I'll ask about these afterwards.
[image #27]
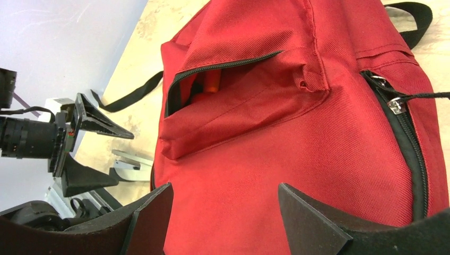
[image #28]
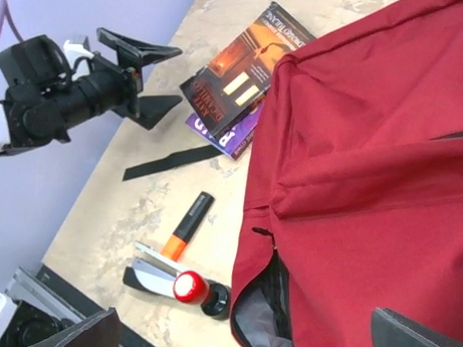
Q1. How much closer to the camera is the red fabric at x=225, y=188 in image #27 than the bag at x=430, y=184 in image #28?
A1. 10.8 centimetres.

